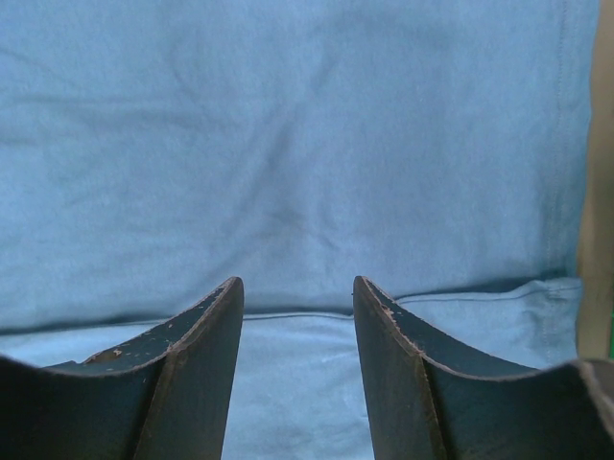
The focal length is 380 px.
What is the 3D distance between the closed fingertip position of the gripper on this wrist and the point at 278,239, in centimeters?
9.7

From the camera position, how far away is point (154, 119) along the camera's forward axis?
9.08 inches

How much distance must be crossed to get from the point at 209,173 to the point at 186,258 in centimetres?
5.7

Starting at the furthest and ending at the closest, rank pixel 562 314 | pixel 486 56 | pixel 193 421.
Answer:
pixel 562 314
pixel 486 56
pixel 193 421

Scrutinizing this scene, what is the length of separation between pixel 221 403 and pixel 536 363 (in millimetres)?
236

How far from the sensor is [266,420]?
0.860ft

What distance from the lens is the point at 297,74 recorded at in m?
0.227

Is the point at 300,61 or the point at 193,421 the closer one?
the point at 193,421

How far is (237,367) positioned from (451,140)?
0.205 m

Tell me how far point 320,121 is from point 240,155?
0.178ft

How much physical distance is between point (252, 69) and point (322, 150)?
6.5cm

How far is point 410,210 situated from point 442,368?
0.185 metres

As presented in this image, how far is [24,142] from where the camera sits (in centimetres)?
23.2

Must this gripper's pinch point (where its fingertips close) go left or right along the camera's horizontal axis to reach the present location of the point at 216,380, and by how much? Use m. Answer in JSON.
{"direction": "left", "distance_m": 0.021}

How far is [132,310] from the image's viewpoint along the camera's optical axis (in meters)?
0.251

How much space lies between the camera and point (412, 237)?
9.59 inches

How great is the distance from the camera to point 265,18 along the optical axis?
222 mm

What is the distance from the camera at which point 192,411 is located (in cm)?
8.0

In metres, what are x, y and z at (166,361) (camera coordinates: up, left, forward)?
(-0.024, 0.027, 0.071)

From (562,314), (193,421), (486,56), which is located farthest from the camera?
(562,314)

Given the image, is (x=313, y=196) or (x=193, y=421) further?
(x=313, y=196)

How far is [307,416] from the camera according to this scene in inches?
10.32

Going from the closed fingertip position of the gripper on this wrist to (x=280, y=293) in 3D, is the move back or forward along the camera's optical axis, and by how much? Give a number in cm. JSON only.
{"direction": "forward", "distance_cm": 10.0}

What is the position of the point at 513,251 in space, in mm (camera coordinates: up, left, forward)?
(-12, -136, 245)

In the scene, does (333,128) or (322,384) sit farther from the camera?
(322,384)

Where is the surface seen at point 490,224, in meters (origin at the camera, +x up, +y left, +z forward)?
(0.005, -0.119, 0.242)

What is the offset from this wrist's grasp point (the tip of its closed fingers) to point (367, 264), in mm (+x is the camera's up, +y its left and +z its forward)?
(0, -44, 97)
